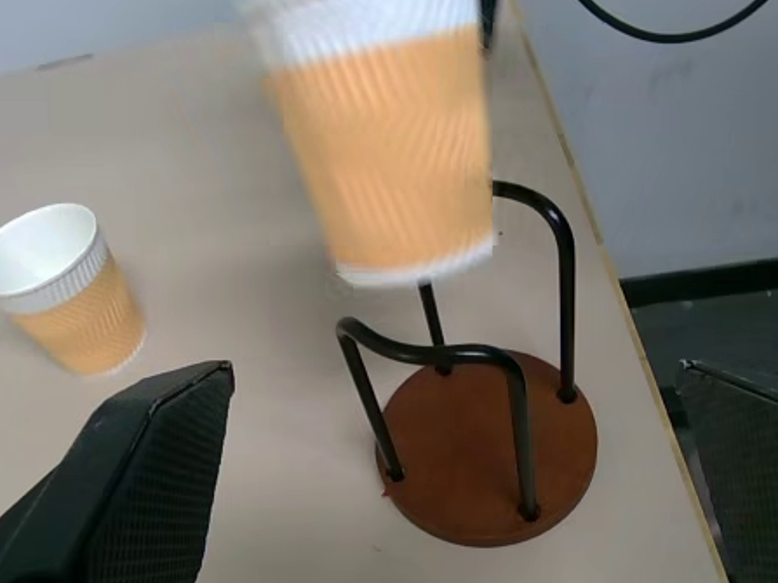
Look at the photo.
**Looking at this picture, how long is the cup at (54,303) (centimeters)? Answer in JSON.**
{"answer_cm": 9.6}

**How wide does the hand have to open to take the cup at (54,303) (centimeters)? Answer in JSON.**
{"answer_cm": 5.9}

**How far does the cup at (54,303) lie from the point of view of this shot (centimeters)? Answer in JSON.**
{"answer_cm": 35.4}

